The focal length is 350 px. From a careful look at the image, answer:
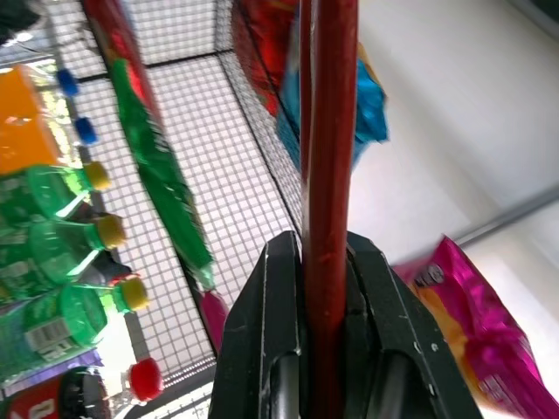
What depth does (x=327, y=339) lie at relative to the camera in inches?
2.49

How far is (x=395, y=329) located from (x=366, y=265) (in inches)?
0.63

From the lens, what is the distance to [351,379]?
60mm

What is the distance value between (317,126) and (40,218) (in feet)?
1.137

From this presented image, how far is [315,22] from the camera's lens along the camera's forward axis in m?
0.060

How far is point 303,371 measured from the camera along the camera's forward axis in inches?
2.37

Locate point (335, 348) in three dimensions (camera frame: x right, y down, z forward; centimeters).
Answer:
(1.1, 2.6, 6.3)

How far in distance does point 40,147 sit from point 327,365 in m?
0.401

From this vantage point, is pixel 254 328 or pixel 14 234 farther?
pixel 14 234

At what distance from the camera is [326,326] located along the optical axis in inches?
2.48

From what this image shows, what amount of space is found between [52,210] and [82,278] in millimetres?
71

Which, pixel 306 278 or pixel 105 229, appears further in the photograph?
pixel 105 229

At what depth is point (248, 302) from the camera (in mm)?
67

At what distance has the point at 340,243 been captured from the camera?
6.1cm

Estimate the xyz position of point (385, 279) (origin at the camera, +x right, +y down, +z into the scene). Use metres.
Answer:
(0.023, 0.014, 0.070)

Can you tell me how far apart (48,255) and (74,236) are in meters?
0.031

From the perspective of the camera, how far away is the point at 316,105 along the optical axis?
61 mm

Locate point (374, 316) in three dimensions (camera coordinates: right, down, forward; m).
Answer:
(0.018, 0.019, 0.062)

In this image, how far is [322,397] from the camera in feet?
0.208

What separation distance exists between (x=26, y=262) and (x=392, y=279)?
313 mm

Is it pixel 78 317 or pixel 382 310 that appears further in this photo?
pixel 78 317
